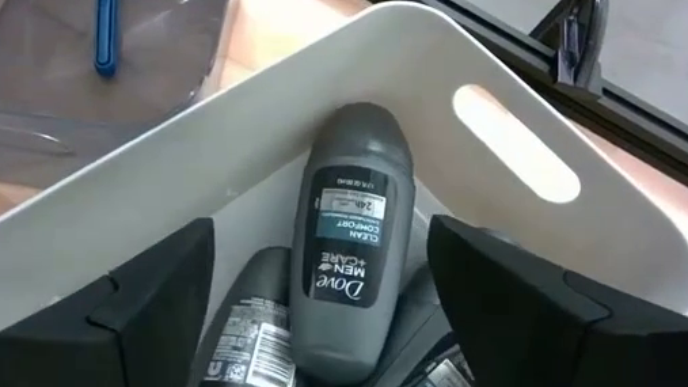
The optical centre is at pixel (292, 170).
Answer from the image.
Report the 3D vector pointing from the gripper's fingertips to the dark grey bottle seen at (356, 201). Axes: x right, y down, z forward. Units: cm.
(1.4, -0.5, 5.7)
